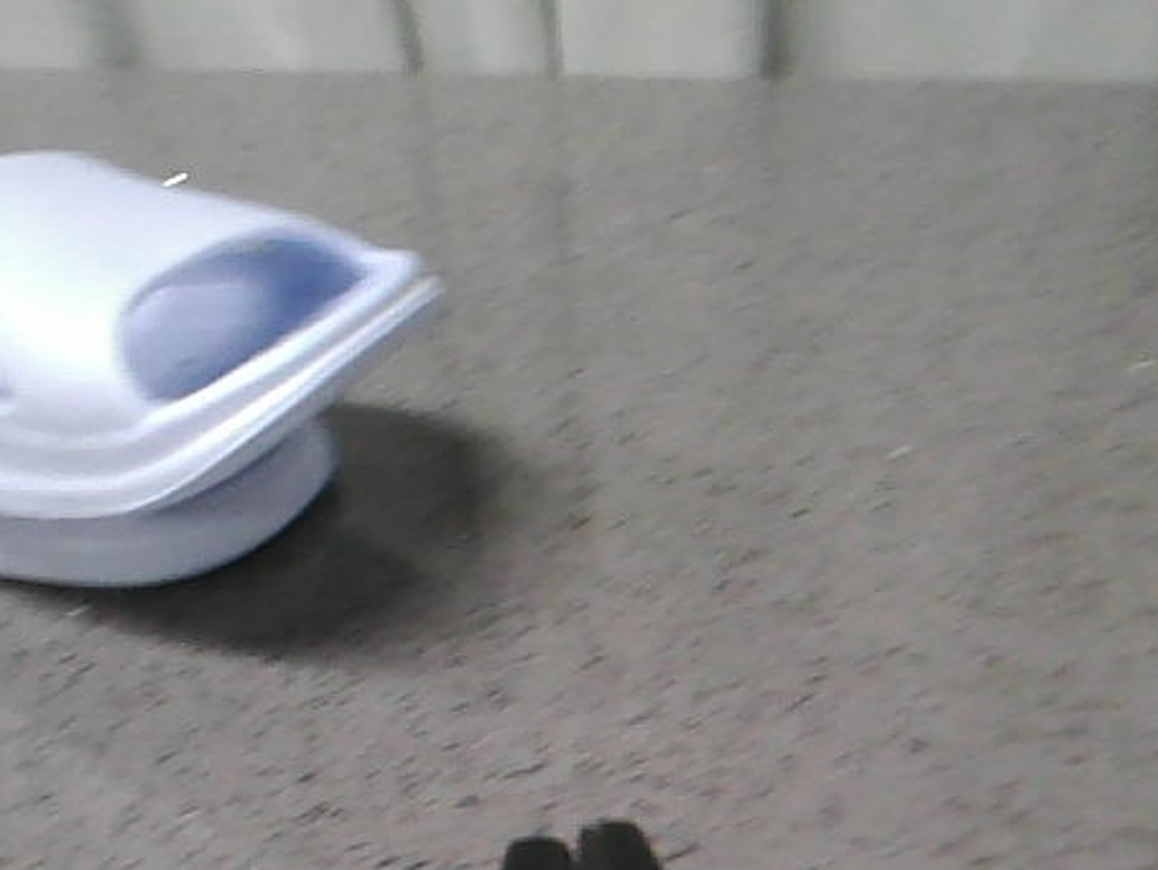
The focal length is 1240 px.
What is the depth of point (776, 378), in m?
0.367
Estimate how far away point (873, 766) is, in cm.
25.4
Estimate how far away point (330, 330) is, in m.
0.250
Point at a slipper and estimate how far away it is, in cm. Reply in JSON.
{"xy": [62, 368], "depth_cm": 25.4}
